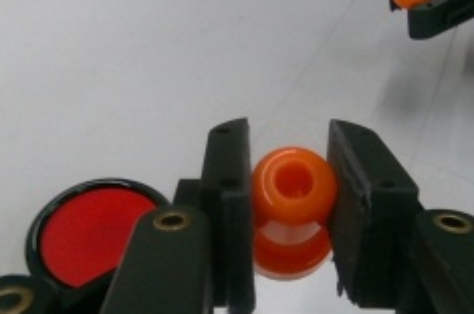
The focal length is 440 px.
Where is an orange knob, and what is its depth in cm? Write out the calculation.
Pixel: (295, 188)
Edge pixels: (294, 147), (294, 278)
Size in the image = 278 - 147 = 131 px
Physical size: about 3.0 cm
Distance from the camera = focal length * physical size / size in the image = 440 * 3.0 / 131 = 10.1 cm
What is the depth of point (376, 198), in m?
0.08
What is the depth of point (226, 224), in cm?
7.7
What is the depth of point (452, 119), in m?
0.30
